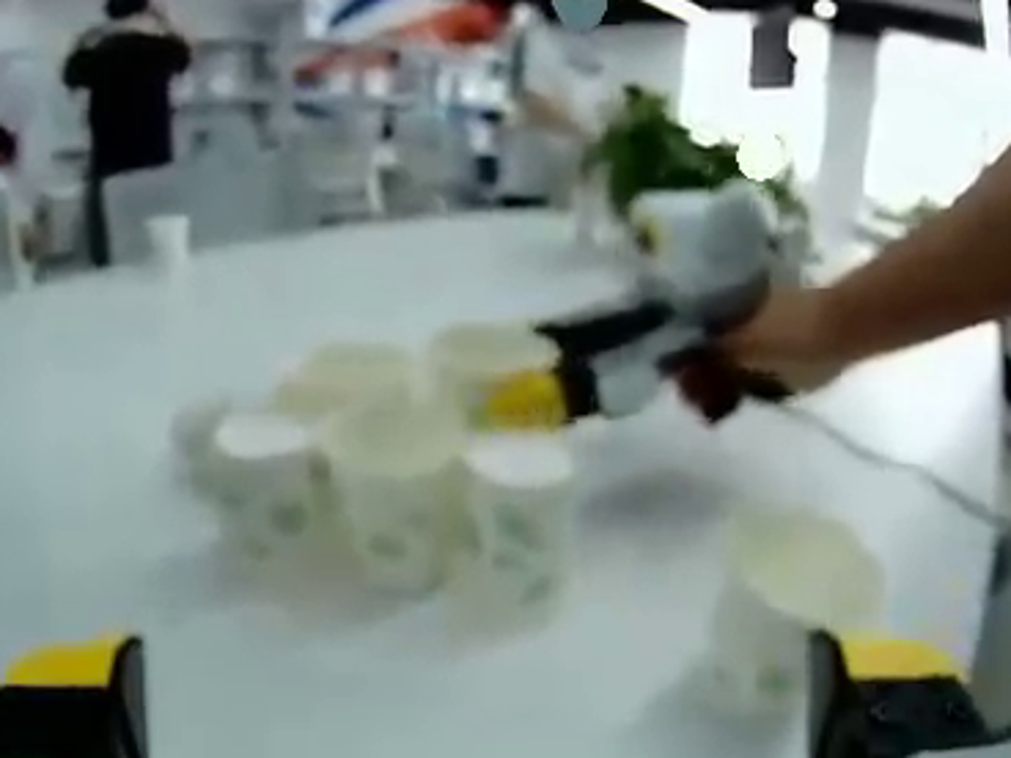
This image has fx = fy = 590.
The true width of the paper cup at (520,473) is 4.7 cm.
